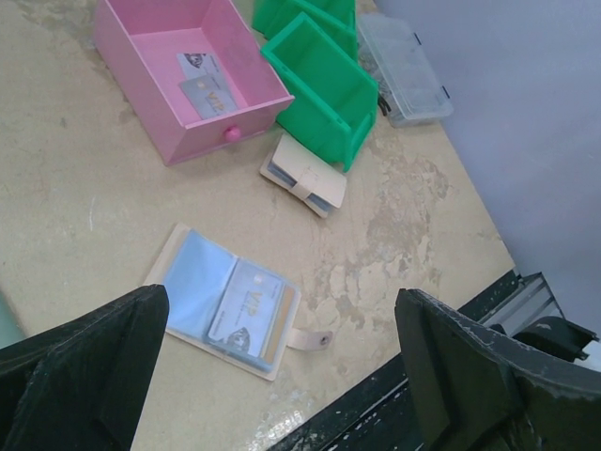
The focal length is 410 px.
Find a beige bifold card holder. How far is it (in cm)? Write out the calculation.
Pixel: (233, 301)
Edges: (153, 266), (309, 350)
Apparent span = √((309 - 153)² + (350 - 266)²) = 177 px
True span ≈ 18.4 cm
Depth = focal length × true span / apparent span = 410 × 18.4 / 177 = 42.6 cm
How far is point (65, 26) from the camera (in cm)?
43.6
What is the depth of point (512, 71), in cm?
70.5
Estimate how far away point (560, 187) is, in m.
0.694
